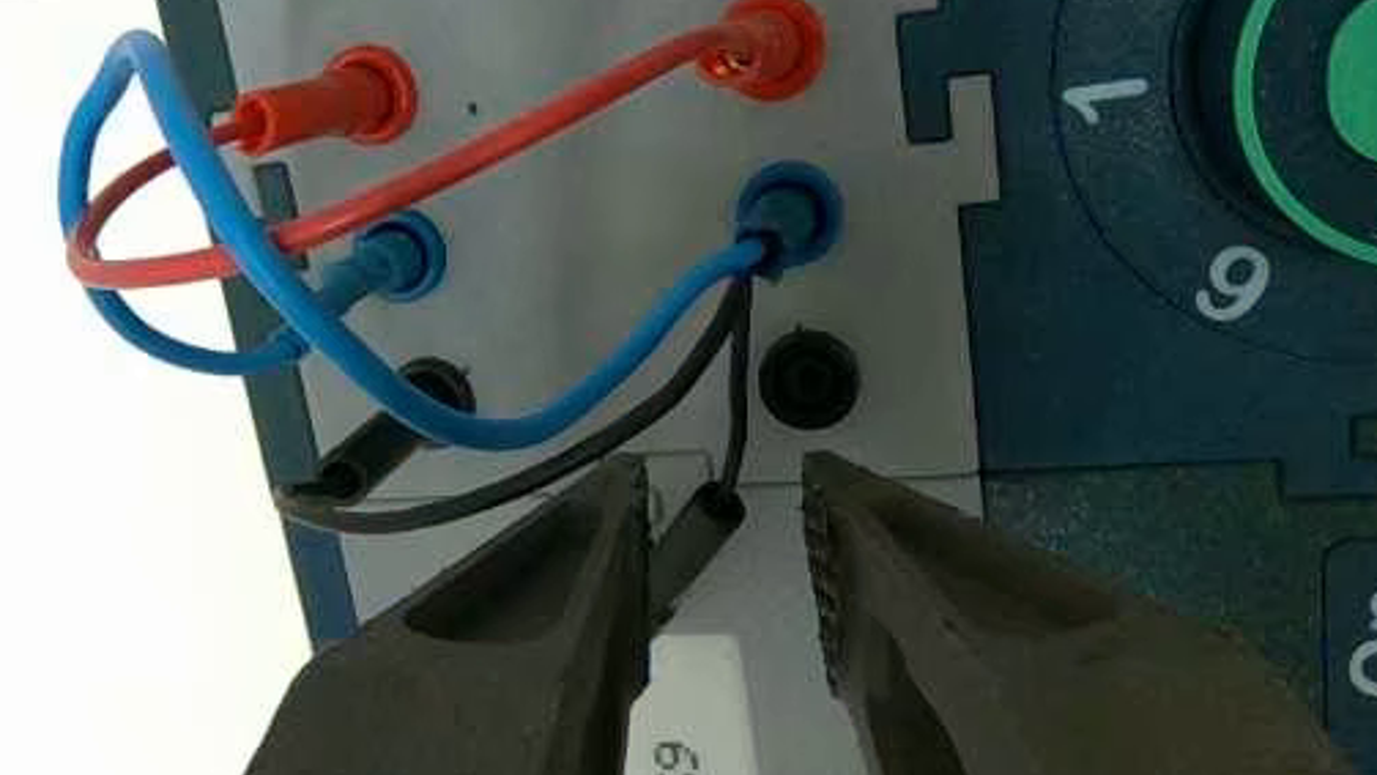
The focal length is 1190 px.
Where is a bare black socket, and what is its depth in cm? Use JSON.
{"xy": [808, 379], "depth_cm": 16.0}
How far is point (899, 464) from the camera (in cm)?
16.3
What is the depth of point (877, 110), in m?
0.151
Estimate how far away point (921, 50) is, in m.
0.148
